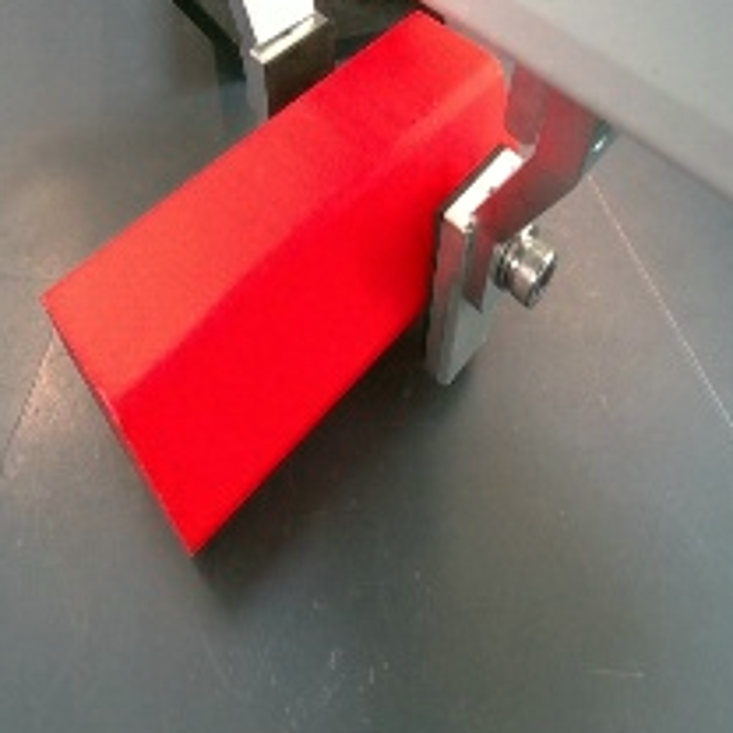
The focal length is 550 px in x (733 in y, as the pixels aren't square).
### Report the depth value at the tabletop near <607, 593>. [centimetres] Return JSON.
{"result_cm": 12.0}

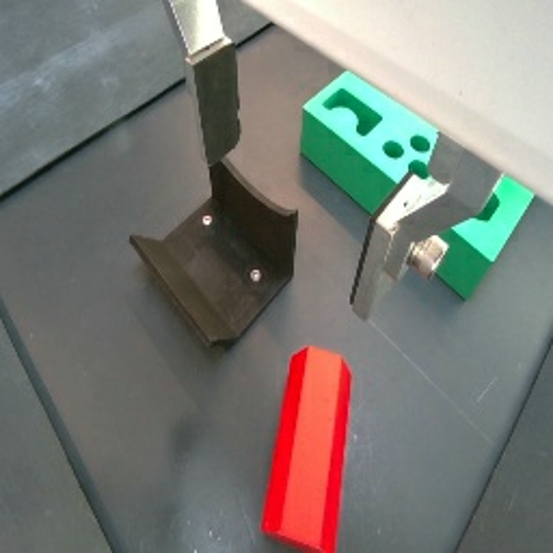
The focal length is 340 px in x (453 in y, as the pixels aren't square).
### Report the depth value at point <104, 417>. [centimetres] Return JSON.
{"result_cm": 28.2}

